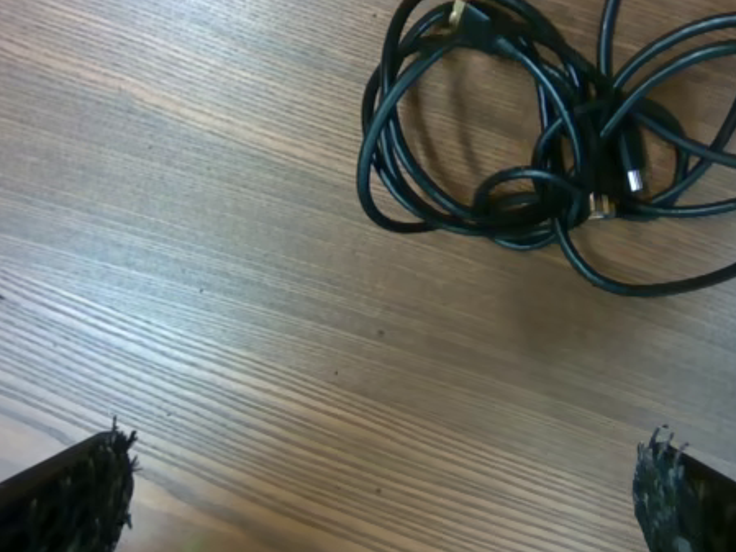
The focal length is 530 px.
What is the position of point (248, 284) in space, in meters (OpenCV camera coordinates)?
(-0.069, 0.005, 0.310)

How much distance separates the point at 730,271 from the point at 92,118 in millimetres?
341

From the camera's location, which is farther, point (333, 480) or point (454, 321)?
point (333, 480)

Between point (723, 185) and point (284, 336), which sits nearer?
point (723, 185)

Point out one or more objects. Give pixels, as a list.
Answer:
- cables (604, 130)

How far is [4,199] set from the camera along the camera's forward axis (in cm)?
31.3

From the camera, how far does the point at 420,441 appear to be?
33.1cm

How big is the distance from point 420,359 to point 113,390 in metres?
0.201

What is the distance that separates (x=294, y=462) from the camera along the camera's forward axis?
1.151ft

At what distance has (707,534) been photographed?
74 millimetres

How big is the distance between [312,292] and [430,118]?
115 millimetres

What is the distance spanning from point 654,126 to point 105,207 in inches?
11.40

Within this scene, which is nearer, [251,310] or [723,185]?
[723,185]

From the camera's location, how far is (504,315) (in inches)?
11.55

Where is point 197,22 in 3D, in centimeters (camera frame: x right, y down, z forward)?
(-8.4, -12.5, 26.5)

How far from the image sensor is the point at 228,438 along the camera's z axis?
13.82 inches

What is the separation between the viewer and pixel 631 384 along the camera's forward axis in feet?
0.975

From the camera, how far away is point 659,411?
11.84 inches
